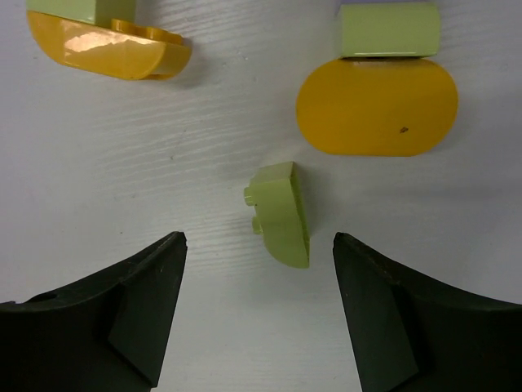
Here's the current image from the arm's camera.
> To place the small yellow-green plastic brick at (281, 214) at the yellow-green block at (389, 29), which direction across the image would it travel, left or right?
right
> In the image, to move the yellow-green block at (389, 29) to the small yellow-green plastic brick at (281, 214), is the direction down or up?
down
